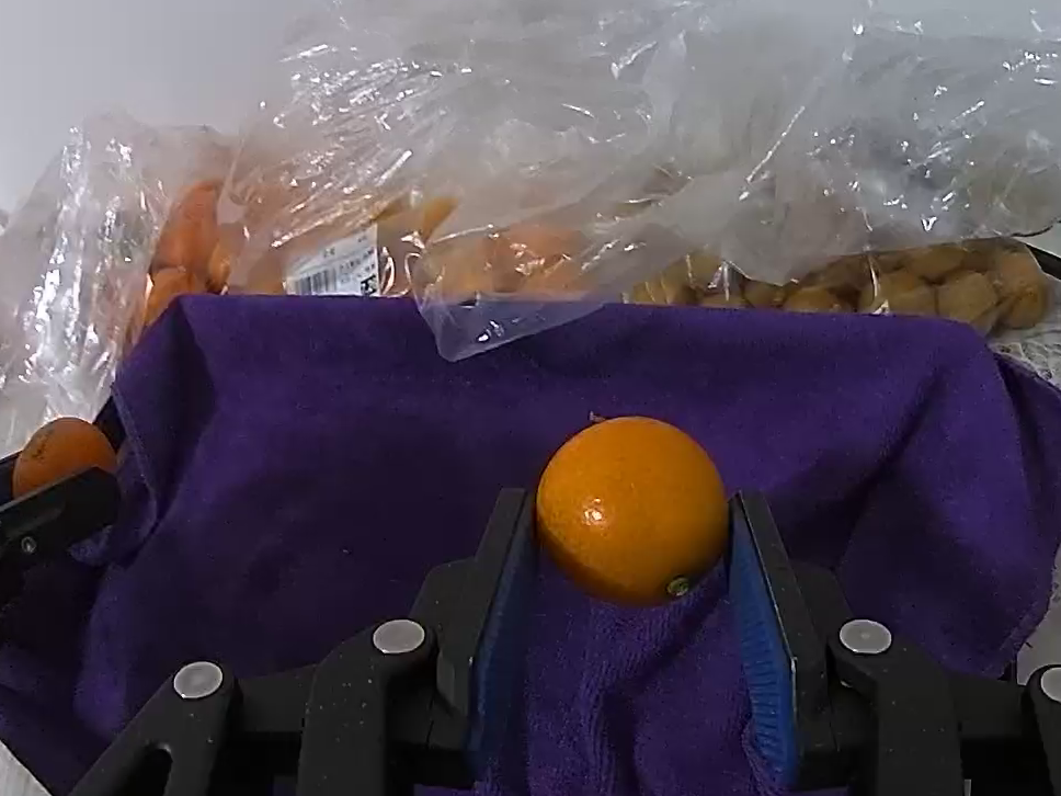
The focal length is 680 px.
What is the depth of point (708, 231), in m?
0.202
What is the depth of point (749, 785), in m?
0.132
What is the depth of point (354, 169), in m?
0.249
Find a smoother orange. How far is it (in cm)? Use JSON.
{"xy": [632, 503], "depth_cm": 10.6}
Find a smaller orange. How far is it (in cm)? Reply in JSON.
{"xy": [67, 444], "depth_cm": 15.0}
